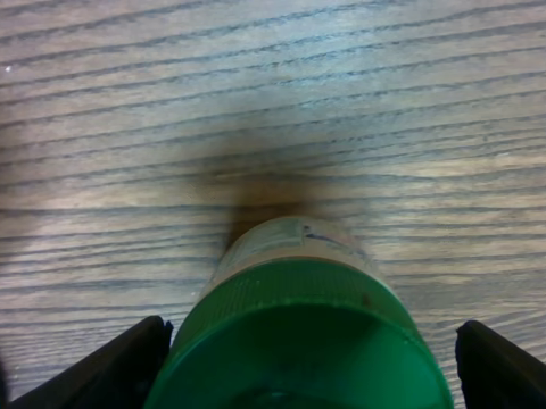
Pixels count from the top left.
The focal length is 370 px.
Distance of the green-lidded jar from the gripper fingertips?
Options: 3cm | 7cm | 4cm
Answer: 3cm
